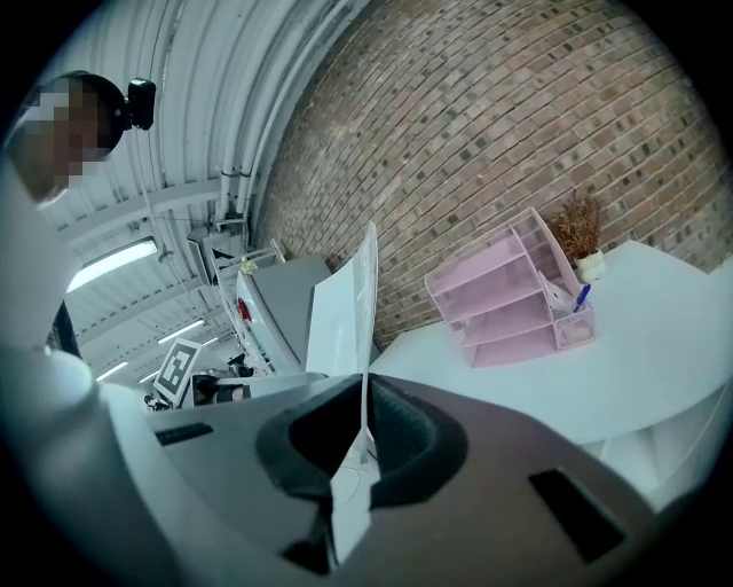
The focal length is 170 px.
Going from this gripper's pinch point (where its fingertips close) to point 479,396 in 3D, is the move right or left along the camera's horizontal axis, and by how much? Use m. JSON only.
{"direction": "right", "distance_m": 0.267}

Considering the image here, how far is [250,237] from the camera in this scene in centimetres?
211.4

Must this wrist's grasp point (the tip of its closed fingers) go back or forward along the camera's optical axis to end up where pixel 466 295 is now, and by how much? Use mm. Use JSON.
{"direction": "forward", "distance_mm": 344}

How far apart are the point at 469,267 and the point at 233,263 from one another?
162.8 centimetres

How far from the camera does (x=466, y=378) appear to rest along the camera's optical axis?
0.390m

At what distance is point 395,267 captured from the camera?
91.0cm

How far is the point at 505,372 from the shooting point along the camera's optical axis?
31.8 centimetres

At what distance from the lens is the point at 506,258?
0.286 metres

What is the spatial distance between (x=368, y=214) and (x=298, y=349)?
798 millimetres

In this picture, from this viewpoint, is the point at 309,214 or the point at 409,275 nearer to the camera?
the point at 409,275

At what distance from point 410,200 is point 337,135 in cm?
60.5

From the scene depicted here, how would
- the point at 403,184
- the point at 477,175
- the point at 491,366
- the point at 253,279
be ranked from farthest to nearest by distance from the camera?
the point at 253,279
the point at 403,184
the point at 477,175
the point at 491,366

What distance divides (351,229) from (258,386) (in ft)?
3.230

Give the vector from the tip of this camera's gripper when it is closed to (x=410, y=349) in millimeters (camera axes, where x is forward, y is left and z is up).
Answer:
(661, -219, -225)

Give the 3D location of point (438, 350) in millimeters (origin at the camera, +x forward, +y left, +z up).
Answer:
(614, -280, -233)

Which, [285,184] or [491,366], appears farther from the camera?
[285,184]

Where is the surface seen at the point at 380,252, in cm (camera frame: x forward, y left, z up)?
(93.5, -8.7, 20.1)

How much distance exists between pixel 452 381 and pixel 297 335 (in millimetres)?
742

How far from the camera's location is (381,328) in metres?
1.145

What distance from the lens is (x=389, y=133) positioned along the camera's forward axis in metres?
0.640

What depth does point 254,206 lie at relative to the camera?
175.8cm

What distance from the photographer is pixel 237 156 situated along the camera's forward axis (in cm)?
107.5

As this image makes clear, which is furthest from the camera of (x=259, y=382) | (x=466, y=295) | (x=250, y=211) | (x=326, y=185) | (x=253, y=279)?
(x=250, y=211)

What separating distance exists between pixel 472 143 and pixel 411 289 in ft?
2.336

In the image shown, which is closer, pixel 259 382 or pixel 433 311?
pixel 259 382

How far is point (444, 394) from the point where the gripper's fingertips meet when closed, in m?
0.057

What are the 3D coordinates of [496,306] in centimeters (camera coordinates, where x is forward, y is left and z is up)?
(31.2, -27.6, -3.6)
